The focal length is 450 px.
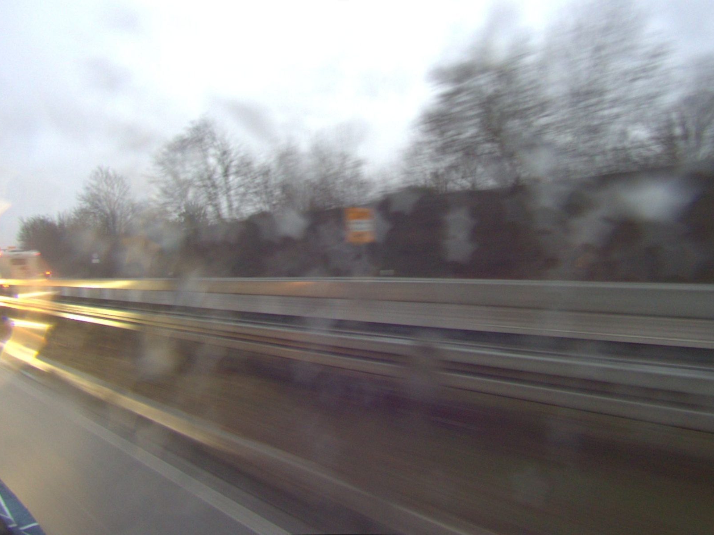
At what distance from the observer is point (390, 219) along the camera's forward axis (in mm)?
26779

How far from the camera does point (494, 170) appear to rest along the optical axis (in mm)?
24434

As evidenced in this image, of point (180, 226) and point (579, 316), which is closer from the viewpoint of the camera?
point (579, 316)

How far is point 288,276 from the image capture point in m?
30.5

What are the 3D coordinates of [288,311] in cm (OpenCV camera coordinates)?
(-209, 132, 1354)

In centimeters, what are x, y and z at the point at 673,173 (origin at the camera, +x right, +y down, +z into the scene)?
(1307, -378, 1873)

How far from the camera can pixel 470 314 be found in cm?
342

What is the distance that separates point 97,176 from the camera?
187 feet

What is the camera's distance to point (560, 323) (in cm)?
311

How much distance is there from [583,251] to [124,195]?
57791mm

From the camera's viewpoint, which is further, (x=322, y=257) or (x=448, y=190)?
(x=322, y=257)

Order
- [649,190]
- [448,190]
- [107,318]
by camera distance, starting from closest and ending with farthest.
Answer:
[107,318] < [649,190] < [448,190]

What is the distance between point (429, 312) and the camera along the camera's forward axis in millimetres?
3701

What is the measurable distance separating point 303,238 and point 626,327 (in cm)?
2691

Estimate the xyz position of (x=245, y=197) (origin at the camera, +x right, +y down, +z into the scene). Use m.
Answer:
(-8.39, -5.11, 33.08)

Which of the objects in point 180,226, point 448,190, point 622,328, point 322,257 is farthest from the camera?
point 180,226

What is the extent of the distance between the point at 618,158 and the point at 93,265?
179 ft

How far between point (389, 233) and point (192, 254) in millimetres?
20984

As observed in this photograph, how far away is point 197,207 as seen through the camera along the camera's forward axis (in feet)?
148

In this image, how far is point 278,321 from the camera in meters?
11.3

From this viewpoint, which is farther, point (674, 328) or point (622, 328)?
point (622, 328)

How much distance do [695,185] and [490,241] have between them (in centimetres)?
865

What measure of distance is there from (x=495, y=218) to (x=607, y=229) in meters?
4.81
